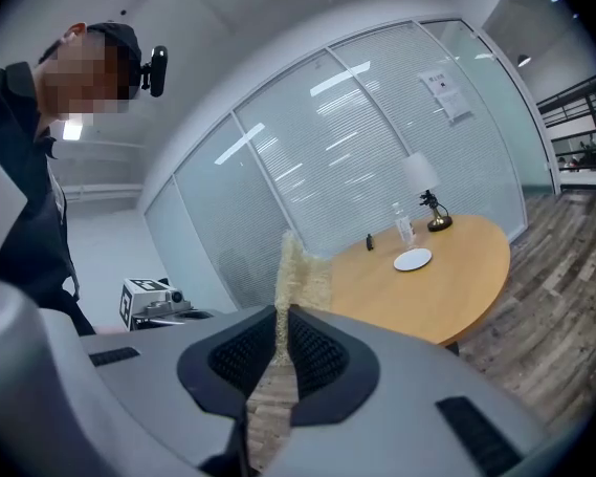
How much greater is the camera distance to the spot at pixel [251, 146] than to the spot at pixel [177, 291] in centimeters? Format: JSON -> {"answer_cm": 105.4}
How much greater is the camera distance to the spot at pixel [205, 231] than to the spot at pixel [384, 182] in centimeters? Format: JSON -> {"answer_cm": 50.3}
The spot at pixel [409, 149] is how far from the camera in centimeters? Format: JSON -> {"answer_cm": 96.7}
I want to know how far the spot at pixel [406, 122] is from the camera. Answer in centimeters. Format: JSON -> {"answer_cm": 91.8}
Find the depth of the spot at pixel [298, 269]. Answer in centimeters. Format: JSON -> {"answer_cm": 12.1}
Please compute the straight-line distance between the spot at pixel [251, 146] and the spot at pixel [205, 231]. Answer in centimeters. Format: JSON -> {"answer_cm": 102.7}
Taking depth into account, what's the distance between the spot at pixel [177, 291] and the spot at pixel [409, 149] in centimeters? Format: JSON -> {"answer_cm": 148.5}
